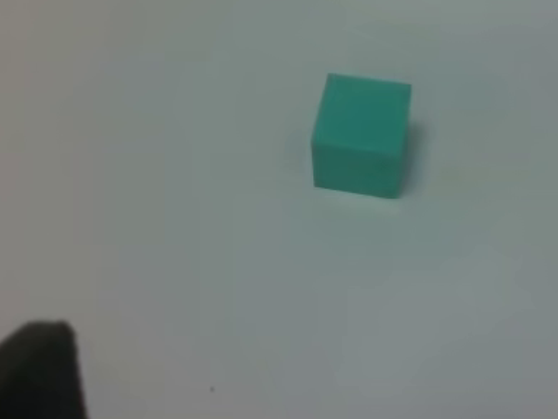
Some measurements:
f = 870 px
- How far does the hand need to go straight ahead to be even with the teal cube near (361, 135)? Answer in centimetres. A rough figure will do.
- Approximately 26 centimetres.
